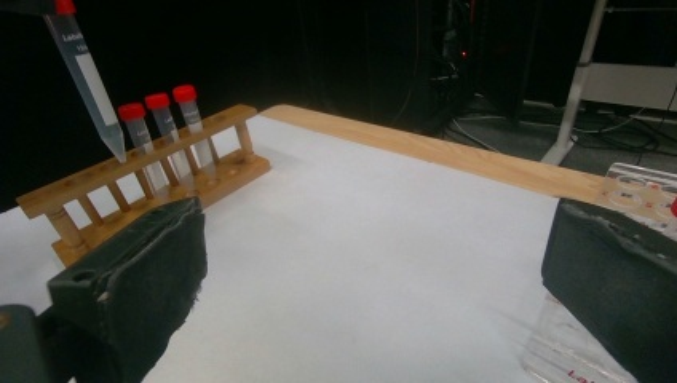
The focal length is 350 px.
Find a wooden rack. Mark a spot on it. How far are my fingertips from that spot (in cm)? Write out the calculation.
Where the fingertips would meet: pixel (365, 211), depth: about 11.2 cm
Wooden rack: pixel (240, 166), depth: about 44.7 cm
Forward = object depth - fingertip depth = 44.7 - 11.2 = 33.5 cm
Right of the fingertips: about -13.4 cm
Down from the fingertips: about -3.8 cm
Straight-line distance = sqrt(forward^2 + right^2 + down^2) = sqrt(33.5^2 + (-13.4)^2 + (-3.8)^2) = 36.3 cm
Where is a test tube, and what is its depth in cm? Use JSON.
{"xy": [184, 93], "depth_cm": 35.1}
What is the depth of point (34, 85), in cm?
87.9
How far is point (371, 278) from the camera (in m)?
0.29
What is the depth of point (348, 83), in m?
1.63
